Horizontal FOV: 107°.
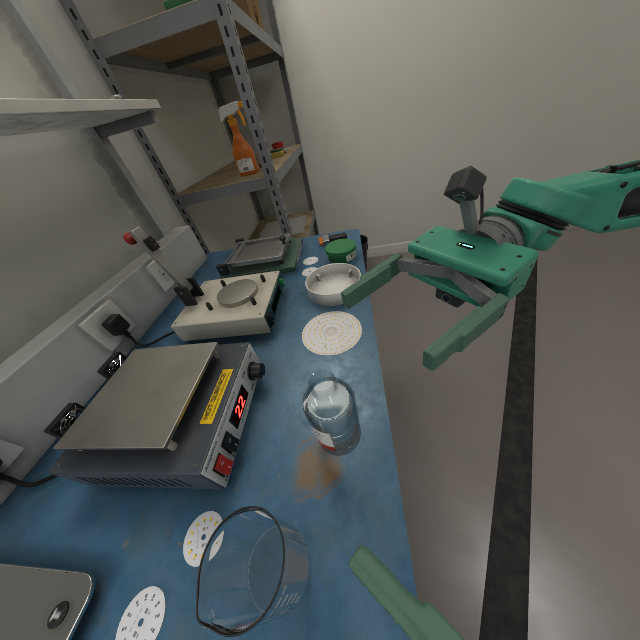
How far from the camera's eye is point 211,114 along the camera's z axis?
4.403 feet

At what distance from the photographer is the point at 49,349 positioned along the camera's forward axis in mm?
420

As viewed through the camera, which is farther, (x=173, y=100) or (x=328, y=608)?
(x=173, y=100)

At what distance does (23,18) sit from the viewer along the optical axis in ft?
1.72

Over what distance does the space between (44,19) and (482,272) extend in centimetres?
119.3

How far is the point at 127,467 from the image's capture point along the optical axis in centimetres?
28.2

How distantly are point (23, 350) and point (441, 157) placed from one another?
2186 millimetres

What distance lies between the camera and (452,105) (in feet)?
4.76

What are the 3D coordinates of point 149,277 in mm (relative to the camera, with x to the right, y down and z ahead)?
(-464, -116, 637)

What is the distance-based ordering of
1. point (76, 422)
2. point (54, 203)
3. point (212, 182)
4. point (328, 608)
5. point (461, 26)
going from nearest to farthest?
point (328, 608) → point (76, 422) → point (54, 203) → point (212, 182) → point (461, 26)

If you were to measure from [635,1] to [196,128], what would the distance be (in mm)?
2274

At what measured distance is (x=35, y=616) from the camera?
241mm

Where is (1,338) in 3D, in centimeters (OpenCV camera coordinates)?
(-65.0, 3.8, 47.8)

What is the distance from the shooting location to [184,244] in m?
0.78

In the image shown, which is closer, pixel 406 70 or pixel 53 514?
pixel 53 514

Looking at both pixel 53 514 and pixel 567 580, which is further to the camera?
pixel 567 580

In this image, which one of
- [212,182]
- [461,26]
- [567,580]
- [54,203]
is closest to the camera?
[54,203]

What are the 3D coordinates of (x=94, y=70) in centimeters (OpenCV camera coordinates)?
(-68.9, -76.3, 71.6)

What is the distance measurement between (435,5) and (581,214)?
1797 millimetres

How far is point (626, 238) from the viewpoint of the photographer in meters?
1.68

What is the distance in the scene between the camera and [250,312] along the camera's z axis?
1.618ft

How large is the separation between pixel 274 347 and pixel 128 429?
25.3cm

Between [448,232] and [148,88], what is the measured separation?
4.306ft
